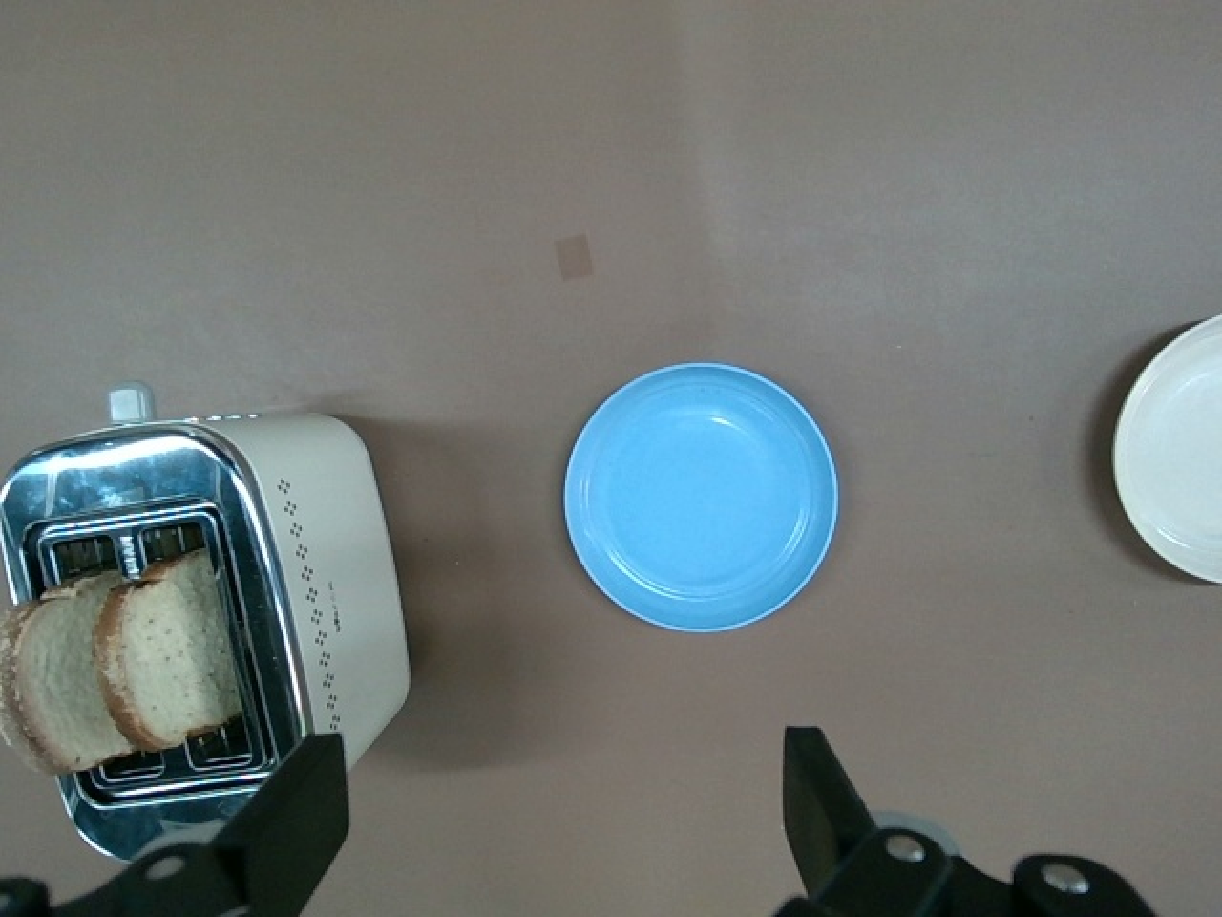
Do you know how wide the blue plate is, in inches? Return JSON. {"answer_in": 7.8}
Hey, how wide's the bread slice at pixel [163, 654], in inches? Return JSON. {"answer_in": 2.8}
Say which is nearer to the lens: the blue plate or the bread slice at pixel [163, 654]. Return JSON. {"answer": "bread slice"}
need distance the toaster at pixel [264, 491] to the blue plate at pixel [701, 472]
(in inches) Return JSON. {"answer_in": 11.7}
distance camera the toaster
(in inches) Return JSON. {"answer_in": 16.1}
